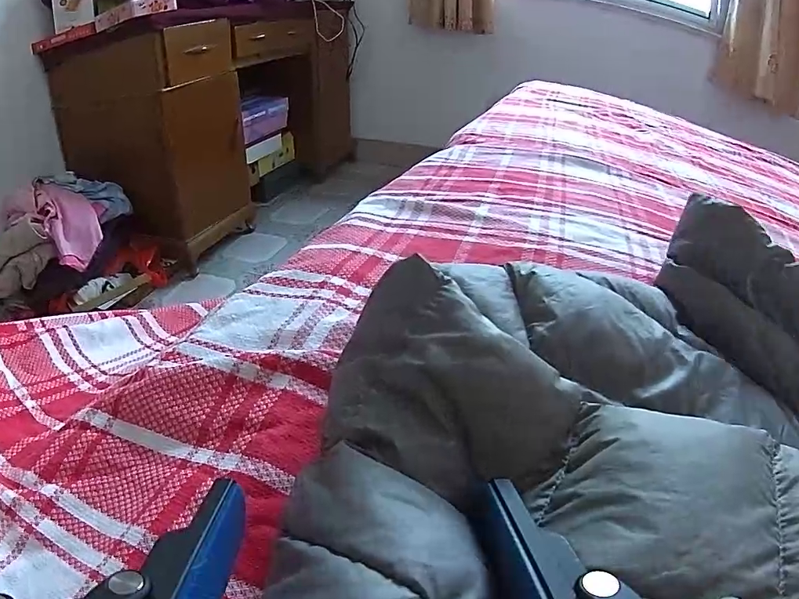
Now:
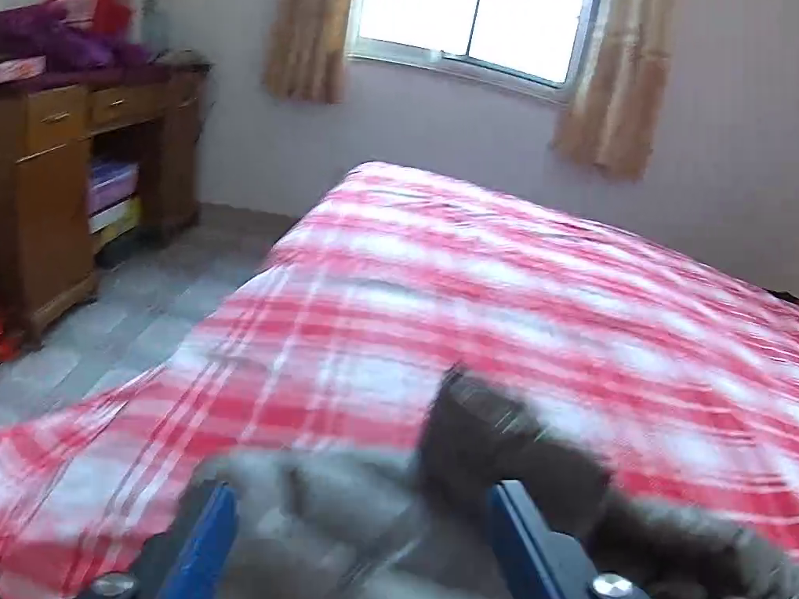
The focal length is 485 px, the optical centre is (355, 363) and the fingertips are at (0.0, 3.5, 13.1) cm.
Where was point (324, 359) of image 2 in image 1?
[532, 211]
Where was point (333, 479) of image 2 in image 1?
[578, 288]
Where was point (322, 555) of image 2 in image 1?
[556, 377]
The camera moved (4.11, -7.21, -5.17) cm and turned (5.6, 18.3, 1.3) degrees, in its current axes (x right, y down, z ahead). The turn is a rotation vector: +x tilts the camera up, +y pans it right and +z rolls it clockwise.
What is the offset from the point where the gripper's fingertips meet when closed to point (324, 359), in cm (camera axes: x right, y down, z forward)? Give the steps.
In image 1: (532, 211)
Lens distortion: too large to triangulate
Estimated depth ≈ 39.1 cm
Right of the camera = (x - centre x) * depth / focal length = (324 - 355) * 39.1 / 485 = -2.5 cm
Down from the camera = (y - centre y) * depth / focal length = (359 - 363) * 39.1 / 485 = -0.3 cm
Offset = (right, down, depth) - fingertips = (-2.5, -0.3, 39.1) - (0.0, 3.5, 13.1) = (-2.5, -3.8, 26.0) cm
Between the fingers? no
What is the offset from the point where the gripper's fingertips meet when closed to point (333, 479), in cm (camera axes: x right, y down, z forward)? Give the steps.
In image 1: (578, 288)
Lens distortion: large, but it mostly cancels out here
With the camera's turn undone = (578, 288) rotated by (-5.6, -18.3, -1.3) degrees = (407, 338)
Parallax in y = 338 - 479 = -141 px
Pixels from centre = 338 - 363 = -25 px
Depth = (focal length * move down - pixels from centre * move ahead) / parallax = (485 * (-7.21) - (-25) * (-5.17)) / (-141) = (-3496.85 - 129.25) / (-141) = -3626.1 / (-141) = 25.7 cm
Right of the camera ≈ -1.2 cm
Down from the camera ≈ 6.3 cm
Offset = (right, down, depth) - fingertips = (-1.2, 6.3, 25.7) - (0.0, 3.5, 13.1) = (-1.2, 2.8, 12.6) cm
Between the fingers? no
